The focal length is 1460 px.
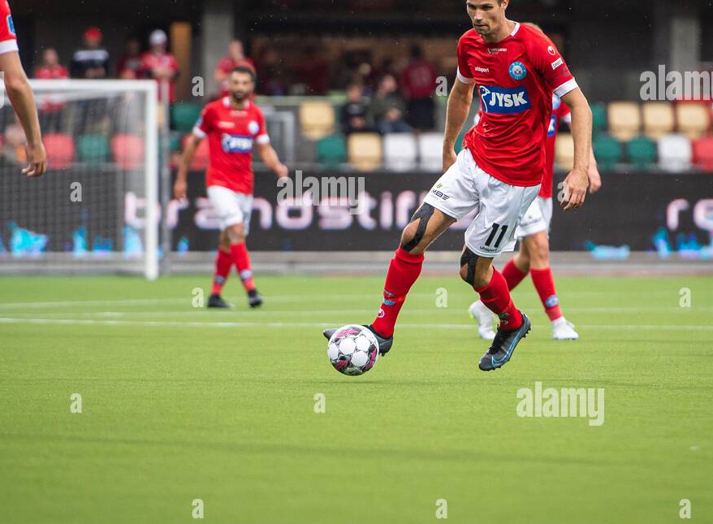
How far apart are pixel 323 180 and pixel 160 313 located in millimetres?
7641

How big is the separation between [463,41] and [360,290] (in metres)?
8.56

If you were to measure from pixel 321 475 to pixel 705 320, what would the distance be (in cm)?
782

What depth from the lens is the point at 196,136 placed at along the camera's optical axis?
46.6ft

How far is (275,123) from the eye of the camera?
20.9m

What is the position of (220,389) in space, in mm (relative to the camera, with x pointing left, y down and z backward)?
(722, 676, -7751)

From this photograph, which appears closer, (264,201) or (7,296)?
(7,296)

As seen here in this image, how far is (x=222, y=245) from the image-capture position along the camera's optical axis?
14074mm

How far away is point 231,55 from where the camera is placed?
72.3 ft

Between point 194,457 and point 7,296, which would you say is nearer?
point 194,457

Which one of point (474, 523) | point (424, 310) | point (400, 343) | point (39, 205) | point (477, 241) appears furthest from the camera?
point (39, 205)

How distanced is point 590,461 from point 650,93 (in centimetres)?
2103

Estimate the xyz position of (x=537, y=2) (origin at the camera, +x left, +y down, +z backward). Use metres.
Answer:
(-3.55, -5.07, -28.56)

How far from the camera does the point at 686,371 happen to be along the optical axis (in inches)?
340

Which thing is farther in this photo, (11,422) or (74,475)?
(11,422)

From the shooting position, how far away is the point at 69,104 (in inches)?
774

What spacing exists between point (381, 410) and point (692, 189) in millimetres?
14802

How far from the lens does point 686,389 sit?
25.6 ft

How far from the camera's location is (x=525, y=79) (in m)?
7.87

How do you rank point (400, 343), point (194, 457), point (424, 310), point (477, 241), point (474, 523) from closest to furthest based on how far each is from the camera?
point (474, 523)
point (194, 457)
point (477, 241)
point (400, 343)
point (424, 310)

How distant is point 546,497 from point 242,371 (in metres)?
3.90

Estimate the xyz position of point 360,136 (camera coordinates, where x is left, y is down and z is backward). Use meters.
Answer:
(-0.05, -1.85, -21.41)

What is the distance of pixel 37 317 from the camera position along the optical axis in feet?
41.4
